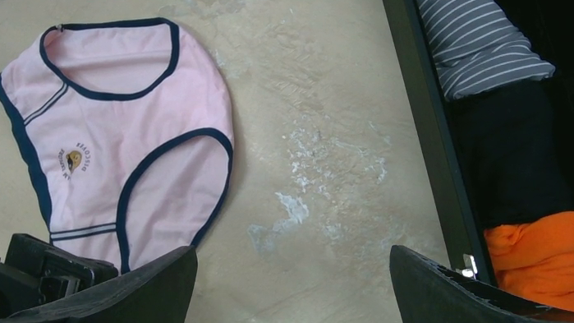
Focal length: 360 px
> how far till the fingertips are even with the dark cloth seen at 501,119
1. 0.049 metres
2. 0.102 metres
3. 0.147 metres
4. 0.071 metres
2
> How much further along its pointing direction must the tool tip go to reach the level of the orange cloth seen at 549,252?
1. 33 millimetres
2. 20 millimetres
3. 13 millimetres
1
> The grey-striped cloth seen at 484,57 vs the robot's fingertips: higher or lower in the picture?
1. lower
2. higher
2
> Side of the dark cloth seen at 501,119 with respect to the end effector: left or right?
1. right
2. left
1
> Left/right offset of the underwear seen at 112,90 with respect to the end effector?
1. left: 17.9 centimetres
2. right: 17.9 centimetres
1
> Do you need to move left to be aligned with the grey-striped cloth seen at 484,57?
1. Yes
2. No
2
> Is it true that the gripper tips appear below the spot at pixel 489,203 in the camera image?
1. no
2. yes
2
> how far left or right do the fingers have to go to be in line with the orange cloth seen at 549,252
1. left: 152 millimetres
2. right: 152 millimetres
2
